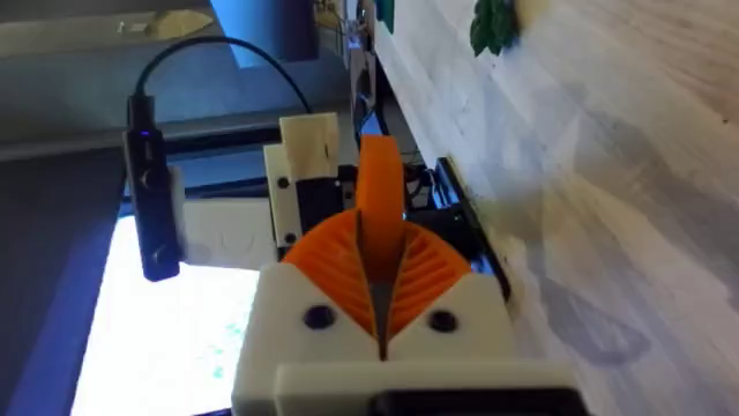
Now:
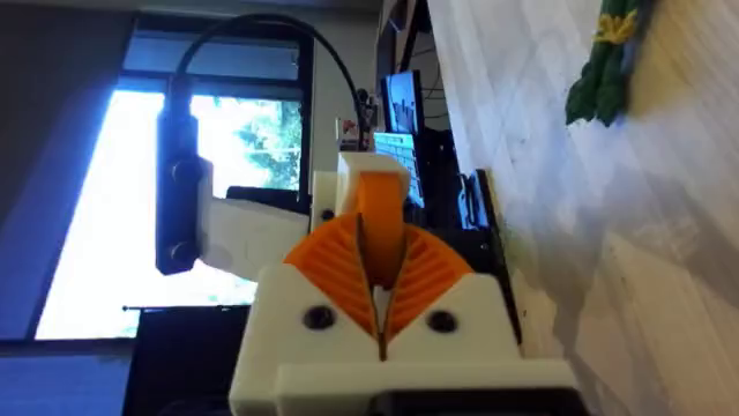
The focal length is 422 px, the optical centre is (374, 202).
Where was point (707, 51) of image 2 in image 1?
out of view
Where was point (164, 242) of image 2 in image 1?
[147, 248]
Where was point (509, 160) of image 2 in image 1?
[459, 133]
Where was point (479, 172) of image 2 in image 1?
[442, 160]
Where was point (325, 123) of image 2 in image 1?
hidden
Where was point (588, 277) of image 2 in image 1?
[537, 186]
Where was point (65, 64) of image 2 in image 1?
[70, 203]
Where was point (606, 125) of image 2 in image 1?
[508, 46]
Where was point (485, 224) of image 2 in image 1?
[456, 200]
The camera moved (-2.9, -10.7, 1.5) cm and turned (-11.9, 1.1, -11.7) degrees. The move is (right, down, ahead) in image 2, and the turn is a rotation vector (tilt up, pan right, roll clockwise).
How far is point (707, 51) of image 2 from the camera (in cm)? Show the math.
Same point in image 1: out of view, so can't triangulate
Estimated depth: about 21.4 cm
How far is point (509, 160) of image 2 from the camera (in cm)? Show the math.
Same point in image 1: (459, 133)
Lens distortion: small
Corrected for the turn = (459, 133) rotated by (11.9, -1.1, 11.7) degrees = (477, 59)
Shift in y = 59 - 160 = -101 px
Pixels from centre = 59 - 202 = -143 px
Depth = (focal length * move down - pixels from centre * move ahead) / shift = (422 * (-10.7) - (-143) * 1.5) / (-101) = (-4515.4 - (-214.5)) / (-101) = -4300.9 / (-101) = 42.6 cm
